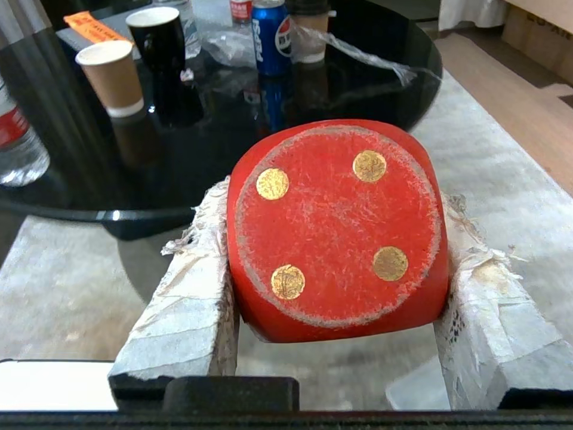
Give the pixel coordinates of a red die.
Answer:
(336, 227)

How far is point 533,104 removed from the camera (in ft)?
4.50

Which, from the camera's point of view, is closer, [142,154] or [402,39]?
[142,154]

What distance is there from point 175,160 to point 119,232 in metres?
0.55

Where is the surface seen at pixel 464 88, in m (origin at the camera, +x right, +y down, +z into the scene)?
(0.690, -0.491, 1.464)

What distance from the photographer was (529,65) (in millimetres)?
1569

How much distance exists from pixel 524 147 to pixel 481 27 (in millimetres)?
975

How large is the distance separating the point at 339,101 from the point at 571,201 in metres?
0.82

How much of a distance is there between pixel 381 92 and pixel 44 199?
51.7 centimetres

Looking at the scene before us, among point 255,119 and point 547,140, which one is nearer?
point 255,119

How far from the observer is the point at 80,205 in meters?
0.48

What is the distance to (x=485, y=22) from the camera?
1748mm

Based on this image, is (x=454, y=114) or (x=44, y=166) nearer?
(x=44, y=166)

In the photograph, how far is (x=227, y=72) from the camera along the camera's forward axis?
71.3cm

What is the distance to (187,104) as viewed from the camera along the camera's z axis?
0.64 m

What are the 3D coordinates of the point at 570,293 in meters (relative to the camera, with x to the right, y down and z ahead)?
(0.632, 0.175, 0.823)

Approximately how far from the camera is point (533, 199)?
1.03 m

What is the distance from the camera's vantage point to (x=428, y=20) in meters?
1.97
